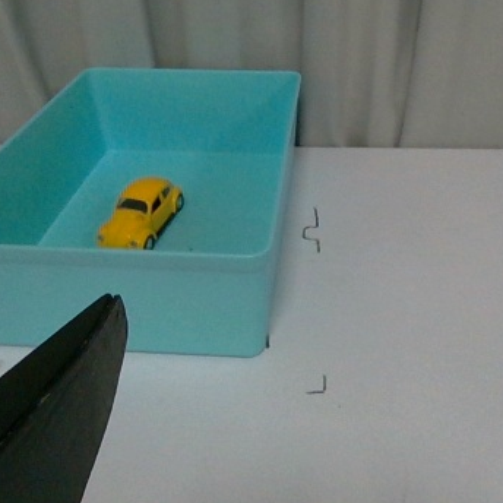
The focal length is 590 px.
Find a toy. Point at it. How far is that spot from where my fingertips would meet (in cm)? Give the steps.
Where the fingertips would meet: at (350, 299), depth ≈ 10.2 cm
Toy: at (148, 203), depth ≈ 49.0 cm
Ahead = object depth − fingertip depth = 49.0 − 10.2 = 38.8 cm
Right of the fingertips ≈ -13.5 cm
Down from the fingertips ≈ 0.1 cm
Total distance = √(ahead² + right² + down²) = √(38.8² + (-13.5)² + 0.1²) = 41.1 cm
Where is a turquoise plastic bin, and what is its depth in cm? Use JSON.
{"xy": [84, 142], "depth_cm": 60.4}
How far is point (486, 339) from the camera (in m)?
0.43
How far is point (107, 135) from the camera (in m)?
0.64
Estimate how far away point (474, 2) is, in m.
0.54
